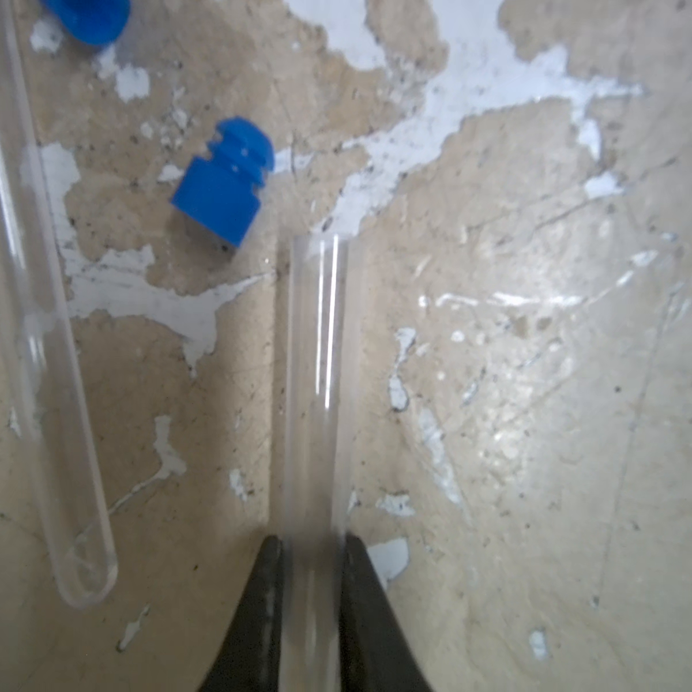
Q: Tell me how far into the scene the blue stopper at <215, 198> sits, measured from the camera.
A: About 7.9 cm.
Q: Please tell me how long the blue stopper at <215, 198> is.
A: About 2.2 cm.
